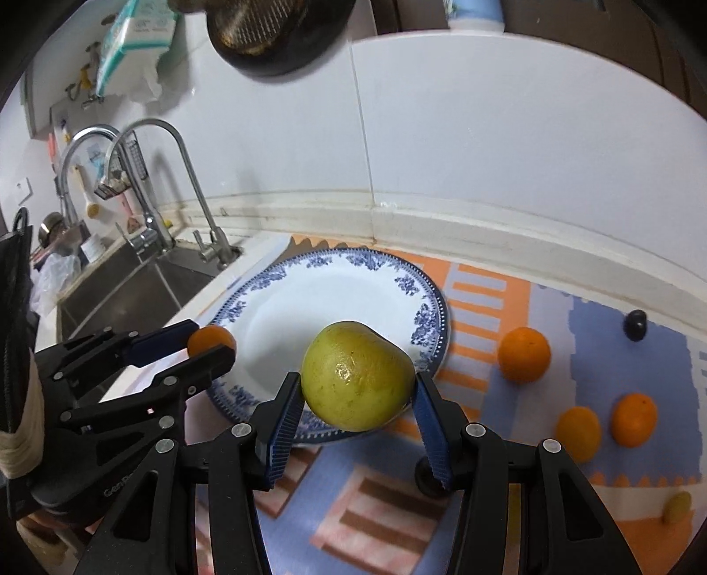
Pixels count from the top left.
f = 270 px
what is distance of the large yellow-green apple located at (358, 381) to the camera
Depth: 9.5 centimeters.

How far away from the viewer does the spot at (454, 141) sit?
Looks like 21.9 centimeters.

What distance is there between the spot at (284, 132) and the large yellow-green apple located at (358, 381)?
Straight line: 33.5 centimeters.

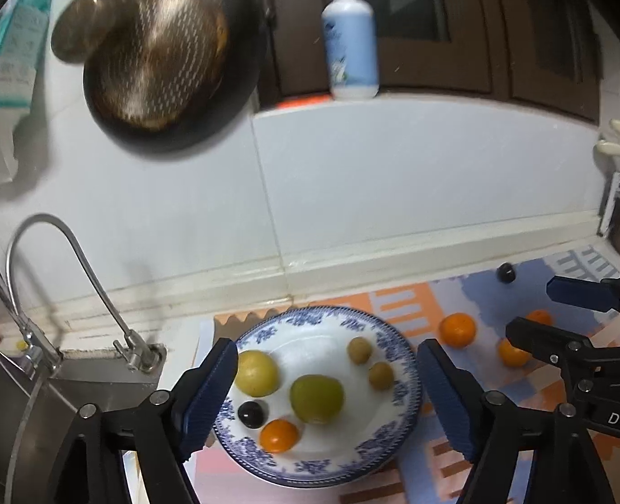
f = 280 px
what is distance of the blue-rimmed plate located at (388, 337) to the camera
Depth: 28.4 centimeters.

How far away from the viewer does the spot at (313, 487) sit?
Looks like 15.8 centimeters.

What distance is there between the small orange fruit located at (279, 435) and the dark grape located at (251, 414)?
Straight line: 3.7 centimeters.

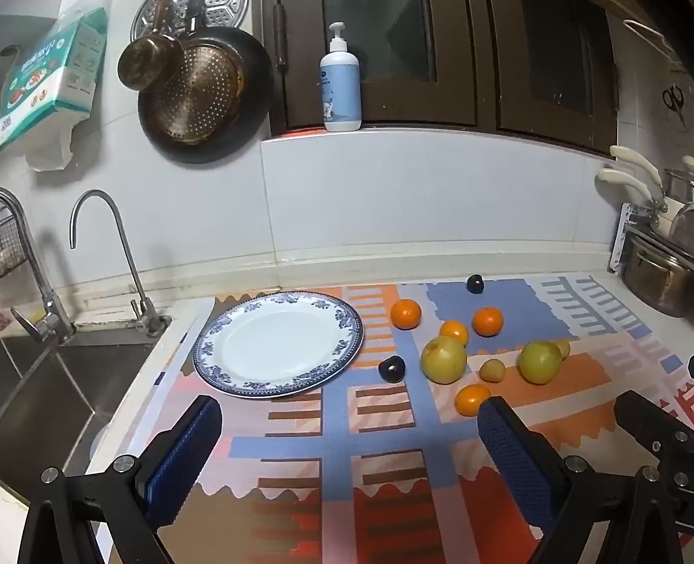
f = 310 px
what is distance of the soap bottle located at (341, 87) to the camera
Depth: 40.1 centimeters.

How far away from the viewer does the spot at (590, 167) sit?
Looks like 44.3 centimeters.

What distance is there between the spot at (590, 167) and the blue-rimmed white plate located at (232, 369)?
Straight line: 70.5 centimeters.

